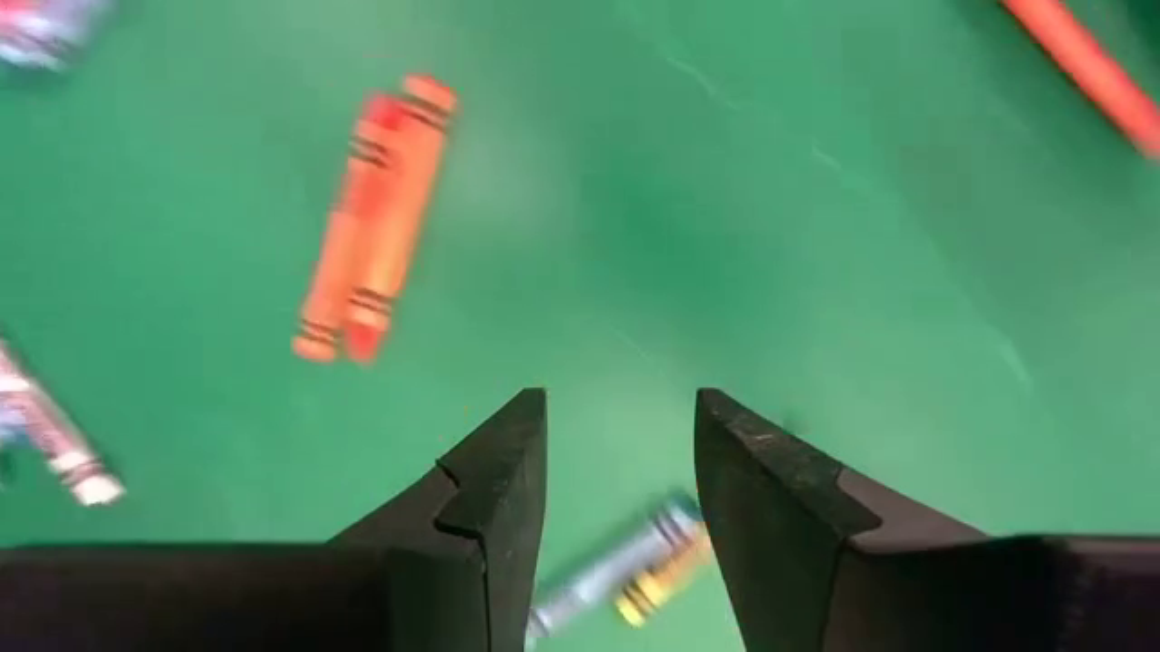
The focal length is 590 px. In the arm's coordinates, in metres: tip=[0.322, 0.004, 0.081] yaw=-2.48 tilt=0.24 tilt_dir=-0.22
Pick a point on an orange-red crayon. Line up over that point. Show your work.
Orange-red crayon: pixel (428, 98)
Spot straight below the gripper: (650, 333)
Offset right in the picture ≈ -0.068 m
Offset up in the picture ≈ 0.072 m
Picture right, in the arm's axes = (cos(yaw), sin(yaw)) = (cos(-2.48), sin(-2.48)) = (-0.789, -0.614)
Picture up, in the arm's axes = (-sin(yaw), cos(yaw)) = (0.614, -0.789)
Move = offset right * picture right + offset up * picture up = -0.068 * (-0.789, -0.614) + 0.072 * (0.614, -0.789) = (0.098, -0.015) m
Target = tip + move = (0.322, 0.004) + (0.098, -0.015) = (0.420, -0.011) m
Distance to move = sqrt(0.098^2 + (-0.015)^2) = 0.099 m
Lined up before the move (within 0.02 m)? 0.099 >= 0.02, so no
